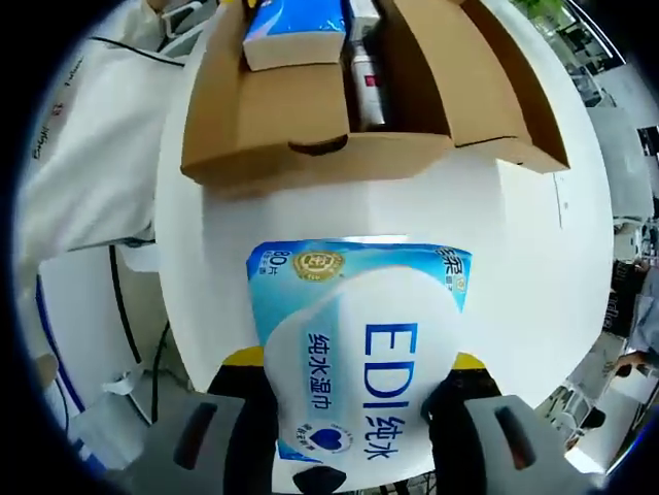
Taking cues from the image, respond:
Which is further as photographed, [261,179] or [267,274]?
[261,179]

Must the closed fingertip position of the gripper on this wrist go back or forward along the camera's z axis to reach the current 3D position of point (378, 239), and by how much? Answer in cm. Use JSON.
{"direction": "forward", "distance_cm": 6.2}

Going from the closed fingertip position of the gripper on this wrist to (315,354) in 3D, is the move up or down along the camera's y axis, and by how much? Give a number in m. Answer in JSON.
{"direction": "up", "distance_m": 0.022}

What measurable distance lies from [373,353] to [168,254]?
0.22 metres

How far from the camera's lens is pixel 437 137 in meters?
0.10

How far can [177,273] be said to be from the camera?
0.17m

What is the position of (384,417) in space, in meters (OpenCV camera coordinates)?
(0.014, 0.061, 0.062)

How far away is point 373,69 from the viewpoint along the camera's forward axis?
147 mm

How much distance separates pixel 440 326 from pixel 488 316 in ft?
0.69

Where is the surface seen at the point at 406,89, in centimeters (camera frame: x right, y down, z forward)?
(4.6, -12.6, 12.9)

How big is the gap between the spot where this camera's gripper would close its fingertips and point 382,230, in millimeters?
99

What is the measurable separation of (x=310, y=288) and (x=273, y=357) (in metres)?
0.03

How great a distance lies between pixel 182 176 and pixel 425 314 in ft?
0.77

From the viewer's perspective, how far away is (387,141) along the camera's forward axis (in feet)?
0.32

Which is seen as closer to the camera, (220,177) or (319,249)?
(319,249)

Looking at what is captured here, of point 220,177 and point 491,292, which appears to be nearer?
point 220,177

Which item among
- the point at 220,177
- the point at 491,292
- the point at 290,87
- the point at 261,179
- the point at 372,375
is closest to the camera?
the point at 372,375

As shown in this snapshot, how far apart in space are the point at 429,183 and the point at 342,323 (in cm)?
17.8

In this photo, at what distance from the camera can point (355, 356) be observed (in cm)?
6.3

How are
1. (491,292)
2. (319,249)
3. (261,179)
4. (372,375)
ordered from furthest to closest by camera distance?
(491,292), (261,179), (319,249), (372,375)

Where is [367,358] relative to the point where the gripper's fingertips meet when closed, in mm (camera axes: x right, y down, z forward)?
(-5, -22, -65)

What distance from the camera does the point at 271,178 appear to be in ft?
0.46

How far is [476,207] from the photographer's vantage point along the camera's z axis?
20.3 centimetres

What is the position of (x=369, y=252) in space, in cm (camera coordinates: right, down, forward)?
(0.9, 0.0, 8.1)

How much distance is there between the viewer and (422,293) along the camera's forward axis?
6.5 centimetres

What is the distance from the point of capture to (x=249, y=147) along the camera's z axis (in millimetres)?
87

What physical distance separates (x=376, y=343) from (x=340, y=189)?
14.8 centimetres
